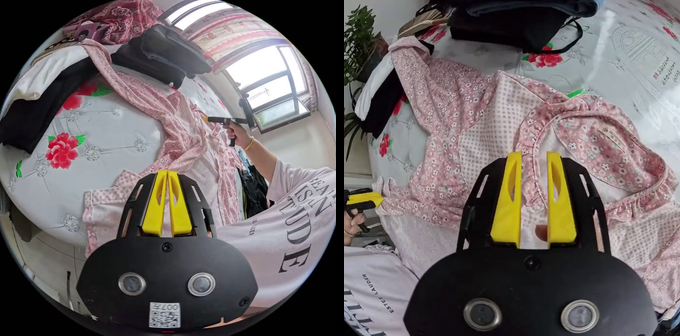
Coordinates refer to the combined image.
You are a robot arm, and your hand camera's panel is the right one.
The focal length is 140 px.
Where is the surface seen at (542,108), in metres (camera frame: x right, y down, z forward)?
(0.052, -0.105, 0.222)

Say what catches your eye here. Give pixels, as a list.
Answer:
- potted plant [354,45]

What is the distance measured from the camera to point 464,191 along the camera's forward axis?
0.851 feet

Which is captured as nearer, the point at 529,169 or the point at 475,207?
the point at 475,207

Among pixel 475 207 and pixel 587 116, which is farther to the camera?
pixel 587 116

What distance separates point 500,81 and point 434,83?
235 mm

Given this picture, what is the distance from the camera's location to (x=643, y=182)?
6.37 inches

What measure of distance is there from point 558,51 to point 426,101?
0.359 m

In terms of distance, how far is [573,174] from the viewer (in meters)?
0.087

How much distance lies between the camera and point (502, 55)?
0.270 metres

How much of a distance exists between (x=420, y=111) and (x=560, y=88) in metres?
0.346

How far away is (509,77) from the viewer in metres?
0.206

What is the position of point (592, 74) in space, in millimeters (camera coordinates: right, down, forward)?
(169, -199, 215)

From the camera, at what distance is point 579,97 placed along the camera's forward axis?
20.5 centimetres

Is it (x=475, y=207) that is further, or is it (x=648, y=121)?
(x=648, y=121)

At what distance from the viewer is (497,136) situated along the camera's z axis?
0.242 metres

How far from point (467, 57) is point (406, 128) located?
10.66 inches

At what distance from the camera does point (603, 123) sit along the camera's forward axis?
0.199 m
